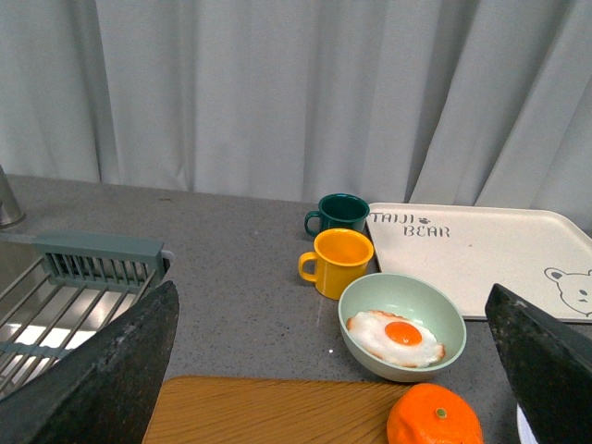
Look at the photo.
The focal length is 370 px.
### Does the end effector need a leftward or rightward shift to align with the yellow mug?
Right.

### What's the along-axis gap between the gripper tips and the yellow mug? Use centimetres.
Approx. 34 centimeters.

